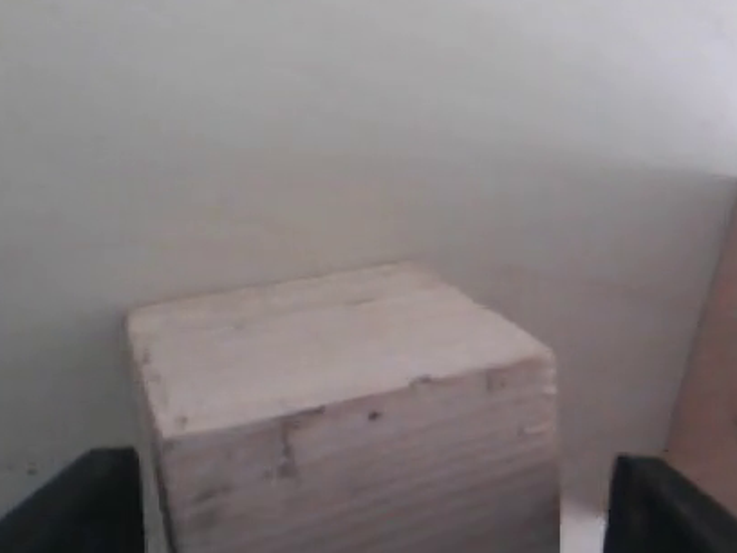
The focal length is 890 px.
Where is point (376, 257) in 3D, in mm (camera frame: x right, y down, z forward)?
(1, -3, 157)

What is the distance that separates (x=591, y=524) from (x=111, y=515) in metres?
0.119

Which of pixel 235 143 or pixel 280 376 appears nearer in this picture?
pixel 280 376

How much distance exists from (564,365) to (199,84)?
3.53 inches

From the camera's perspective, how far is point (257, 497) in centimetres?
10.5

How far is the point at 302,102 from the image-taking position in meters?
0.145

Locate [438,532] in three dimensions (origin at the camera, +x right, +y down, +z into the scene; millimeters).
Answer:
(9, 33, 115)

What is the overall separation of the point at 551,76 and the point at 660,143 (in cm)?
2.8

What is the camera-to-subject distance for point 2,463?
0.144 m

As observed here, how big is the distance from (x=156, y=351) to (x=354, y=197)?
46 mm

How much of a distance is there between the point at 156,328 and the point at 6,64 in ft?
0.142

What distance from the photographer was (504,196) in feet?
0.533

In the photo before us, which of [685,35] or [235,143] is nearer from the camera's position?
[235,143]

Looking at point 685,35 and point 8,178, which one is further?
point 685,35

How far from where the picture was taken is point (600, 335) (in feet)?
0.585

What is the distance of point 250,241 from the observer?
0.485ft

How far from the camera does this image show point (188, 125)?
14.0cm

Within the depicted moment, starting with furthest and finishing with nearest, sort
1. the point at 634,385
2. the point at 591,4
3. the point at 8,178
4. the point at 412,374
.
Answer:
the point at 634,385, the point at 591,4, the point at 8,178, the point at 412,374

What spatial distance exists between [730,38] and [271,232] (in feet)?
0.314

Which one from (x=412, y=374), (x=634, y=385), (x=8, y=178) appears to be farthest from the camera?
(x=634, y=385)

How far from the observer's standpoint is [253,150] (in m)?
0.144

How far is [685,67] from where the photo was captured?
0.169 meters

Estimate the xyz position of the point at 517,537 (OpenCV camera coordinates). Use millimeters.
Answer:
(20, 35, 119)
